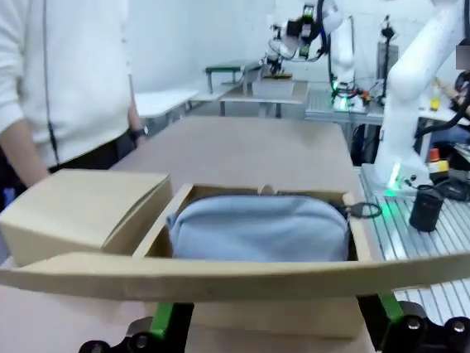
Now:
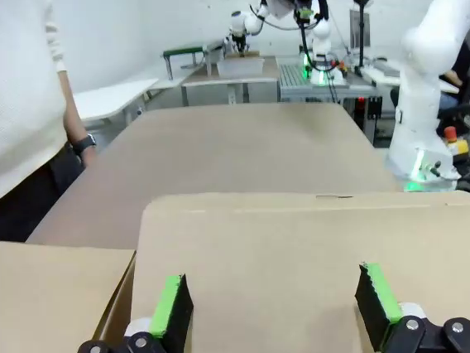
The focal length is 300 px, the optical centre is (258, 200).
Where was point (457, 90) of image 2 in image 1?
[468, 123]
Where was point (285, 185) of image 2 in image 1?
[272, 170]
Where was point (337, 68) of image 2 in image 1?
[358, 96]
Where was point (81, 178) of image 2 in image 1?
[133, 153]
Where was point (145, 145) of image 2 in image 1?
[181, 139]
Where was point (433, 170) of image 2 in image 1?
[406, 181]
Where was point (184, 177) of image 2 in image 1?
[206, 160]
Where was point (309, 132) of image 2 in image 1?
[304, 141]
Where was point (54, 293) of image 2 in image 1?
[120, 188]
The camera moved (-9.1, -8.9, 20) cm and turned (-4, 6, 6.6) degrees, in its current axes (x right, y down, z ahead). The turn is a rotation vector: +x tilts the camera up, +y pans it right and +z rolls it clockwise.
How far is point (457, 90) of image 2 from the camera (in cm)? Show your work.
Match in image 1: (468, 123)
Lens distortion: too large to triangulate
Estimated depth ≈ 171.3 cm
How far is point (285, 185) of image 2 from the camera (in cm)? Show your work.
Match in image 1: (272, 170)
Lens distortion: small
Without the rotation = (272, 170) rotated by (4, -6, -6.6) degrees = (236, 149)
Parallax in x = 236 − 285 = -49 px
Pixels from centre = 236 − 258 = -22 px
Depth = (focal length × move right − pixels from centre × move ahead) / parallax = (300 × (-9.1) − (-22) × 20) / (-49) = (-2730 − (-440)) / (-49) = -2290 / (-49) = 46.7 cm
